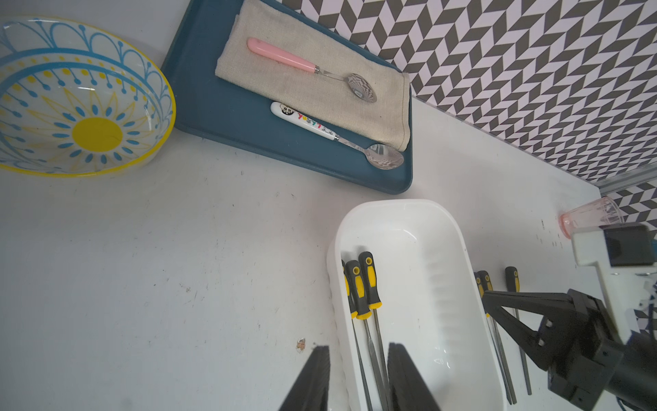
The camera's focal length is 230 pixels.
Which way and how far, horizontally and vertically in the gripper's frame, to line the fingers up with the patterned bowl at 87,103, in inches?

Shift 9.7 inches to the left and 3.1 inches up.

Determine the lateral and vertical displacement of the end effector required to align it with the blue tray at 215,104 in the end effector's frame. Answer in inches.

To center the blue tray at 215,104 on the tool axis, the gripper moves 6.0 inches to the left and 3.0 inches up.

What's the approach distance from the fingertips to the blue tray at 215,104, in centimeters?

24.2 centimeters from the fingertips.

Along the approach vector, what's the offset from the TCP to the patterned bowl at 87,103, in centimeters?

Roughly 18.2 centimeters ahead of the tips.

